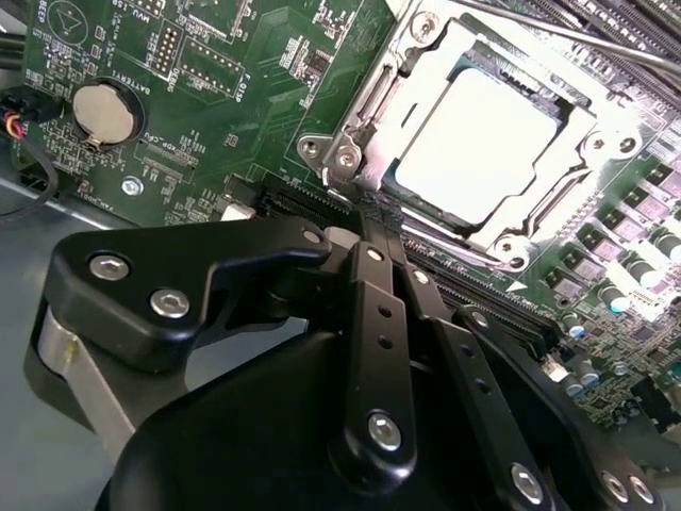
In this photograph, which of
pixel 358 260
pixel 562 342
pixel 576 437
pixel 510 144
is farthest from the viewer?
pixel 562 342

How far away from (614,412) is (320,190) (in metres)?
0.189

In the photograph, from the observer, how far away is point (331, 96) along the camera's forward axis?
139 mm

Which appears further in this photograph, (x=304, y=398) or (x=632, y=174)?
(x=632, y=174)

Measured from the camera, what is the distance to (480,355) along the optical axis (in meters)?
0.094

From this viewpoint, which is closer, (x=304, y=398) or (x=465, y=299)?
(x=304, y=398)

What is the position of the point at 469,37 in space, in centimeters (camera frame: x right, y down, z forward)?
(3.8, -6.3, 12.3)

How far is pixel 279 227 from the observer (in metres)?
0.110

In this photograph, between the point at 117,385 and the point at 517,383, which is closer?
the point at 117,385

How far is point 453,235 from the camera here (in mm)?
159

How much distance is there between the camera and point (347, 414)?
0.062 meters

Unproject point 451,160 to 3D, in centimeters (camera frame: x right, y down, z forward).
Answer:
(3.8, -3.1, 14.1)

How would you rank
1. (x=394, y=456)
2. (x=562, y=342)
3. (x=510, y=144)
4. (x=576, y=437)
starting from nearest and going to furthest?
(x=394, y=456) → (x=576, y=437) → (x=510, y=144) → (x=562, y=342)

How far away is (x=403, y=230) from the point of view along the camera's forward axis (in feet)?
0.536

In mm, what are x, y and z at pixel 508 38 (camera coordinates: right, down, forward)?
(51, -64, 126)

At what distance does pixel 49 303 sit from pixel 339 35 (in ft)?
0.355

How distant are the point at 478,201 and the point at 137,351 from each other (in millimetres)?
120

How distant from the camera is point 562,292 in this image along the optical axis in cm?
16.9

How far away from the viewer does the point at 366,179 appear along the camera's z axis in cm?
14.7

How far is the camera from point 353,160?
0.144 meters

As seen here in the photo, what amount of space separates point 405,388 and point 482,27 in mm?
108

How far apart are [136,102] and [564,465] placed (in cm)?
15.8

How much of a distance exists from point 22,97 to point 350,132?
0.105m
